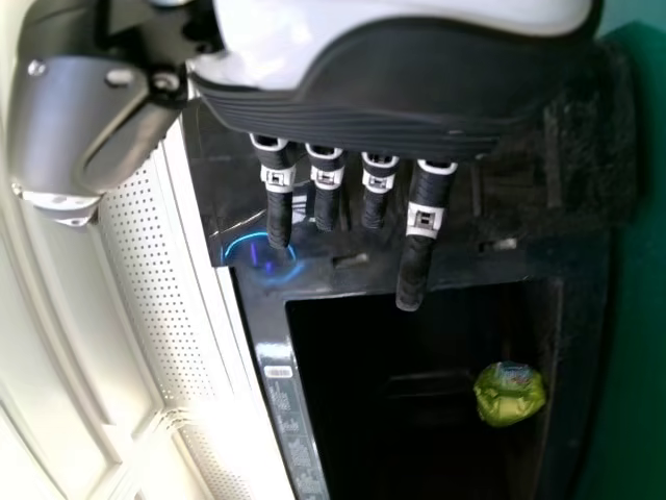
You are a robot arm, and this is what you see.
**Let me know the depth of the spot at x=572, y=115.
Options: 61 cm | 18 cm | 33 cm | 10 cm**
18 cm

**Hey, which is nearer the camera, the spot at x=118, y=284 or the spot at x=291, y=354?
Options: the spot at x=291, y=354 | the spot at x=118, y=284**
the spot at x=291, y=354

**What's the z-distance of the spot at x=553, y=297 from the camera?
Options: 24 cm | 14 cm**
24 cm

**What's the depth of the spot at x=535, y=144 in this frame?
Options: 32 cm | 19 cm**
19 cm

